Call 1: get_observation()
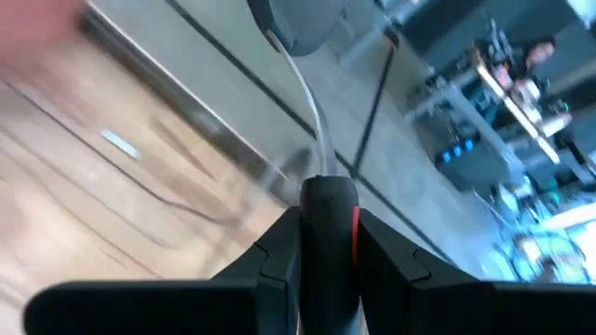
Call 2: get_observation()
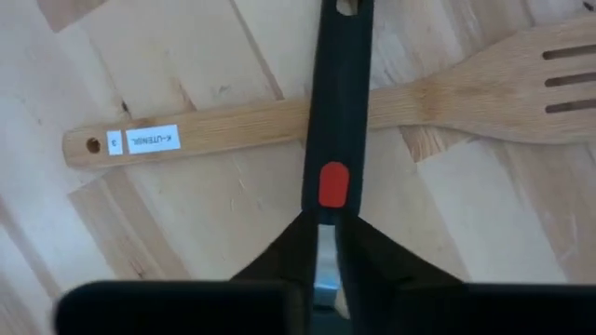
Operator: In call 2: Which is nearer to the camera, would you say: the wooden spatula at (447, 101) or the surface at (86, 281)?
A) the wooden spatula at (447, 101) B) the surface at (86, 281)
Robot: A
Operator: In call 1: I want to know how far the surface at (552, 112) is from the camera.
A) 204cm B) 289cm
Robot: B
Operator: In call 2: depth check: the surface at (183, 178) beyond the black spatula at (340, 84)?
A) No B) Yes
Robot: B
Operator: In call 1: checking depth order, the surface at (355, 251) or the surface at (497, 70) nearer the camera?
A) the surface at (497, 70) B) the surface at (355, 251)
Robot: B
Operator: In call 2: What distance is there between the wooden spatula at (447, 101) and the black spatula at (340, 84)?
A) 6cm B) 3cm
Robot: A
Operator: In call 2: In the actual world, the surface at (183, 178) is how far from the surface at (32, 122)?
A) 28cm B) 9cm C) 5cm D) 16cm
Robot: B
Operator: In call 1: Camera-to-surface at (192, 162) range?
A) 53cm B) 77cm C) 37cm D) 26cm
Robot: C
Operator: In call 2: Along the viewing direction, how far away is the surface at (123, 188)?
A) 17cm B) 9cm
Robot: A
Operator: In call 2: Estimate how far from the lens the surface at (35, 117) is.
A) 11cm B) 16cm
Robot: B
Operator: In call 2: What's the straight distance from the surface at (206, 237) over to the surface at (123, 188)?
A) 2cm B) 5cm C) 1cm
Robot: B
